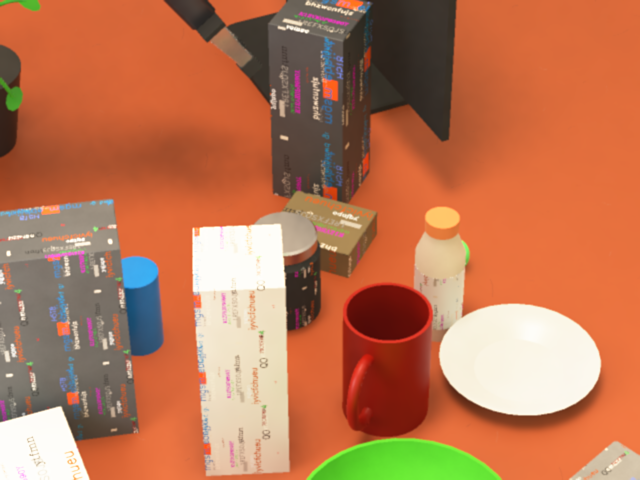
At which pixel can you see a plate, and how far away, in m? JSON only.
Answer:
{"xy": [519, 359], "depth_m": 1.521}

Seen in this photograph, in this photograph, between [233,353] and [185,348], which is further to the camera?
[185,348]

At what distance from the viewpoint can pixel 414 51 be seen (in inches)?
64.61

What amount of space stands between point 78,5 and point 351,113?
1.630 ft

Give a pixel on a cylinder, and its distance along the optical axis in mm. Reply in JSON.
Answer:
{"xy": [143, 305], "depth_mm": 1494}

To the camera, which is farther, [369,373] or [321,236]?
[321,236]

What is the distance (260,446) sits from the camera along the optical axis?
1.401 m

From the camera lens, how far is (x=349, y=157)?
1.665 m

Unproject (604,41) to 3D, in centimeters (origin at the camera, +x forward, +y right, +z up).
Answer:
(192.6, 32.3, 22.5)

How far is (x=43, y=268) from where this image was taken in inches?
52.15

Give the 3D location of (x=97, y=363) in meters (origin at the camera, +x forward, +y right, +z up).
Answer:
(1.398, -0.183, -0.102)

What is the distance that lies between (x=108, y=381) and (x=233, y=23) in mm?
645

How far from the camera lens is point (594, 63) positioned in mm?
1892

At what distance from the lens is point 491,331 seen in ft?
5.058

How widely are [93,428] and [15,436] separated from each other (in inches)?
3.29

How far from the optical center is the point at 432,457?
138.6 centimetres

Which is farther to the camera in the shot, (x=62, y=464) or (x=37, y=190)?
(x=37, y=190)

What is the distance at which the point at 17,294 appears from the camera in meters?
1.337

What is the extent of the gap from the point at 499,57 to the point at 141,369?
24.26 inches
